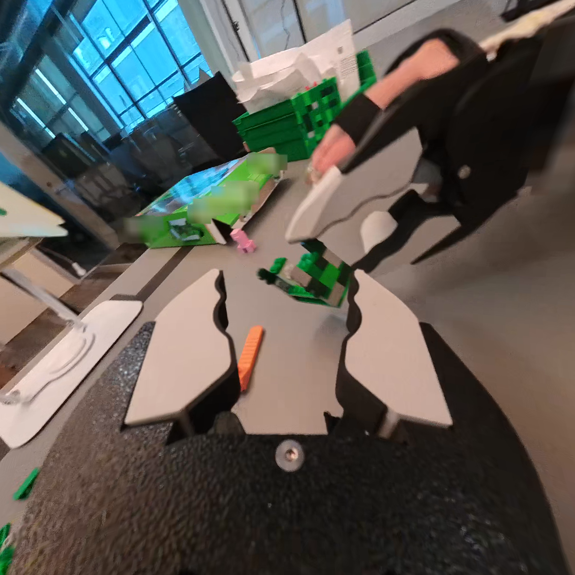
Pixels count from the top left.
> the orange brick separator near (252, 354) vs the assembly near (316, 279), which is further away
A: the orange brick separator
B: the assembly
A: the orange brick separator
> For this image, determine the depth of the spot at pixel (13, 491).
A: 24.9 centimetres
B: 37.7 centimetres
A: 24.9 centimetres
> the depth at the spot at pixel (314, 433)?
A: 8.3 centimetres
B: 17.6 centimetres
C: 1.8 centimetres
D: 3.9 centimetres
B: 17.6 centimetres
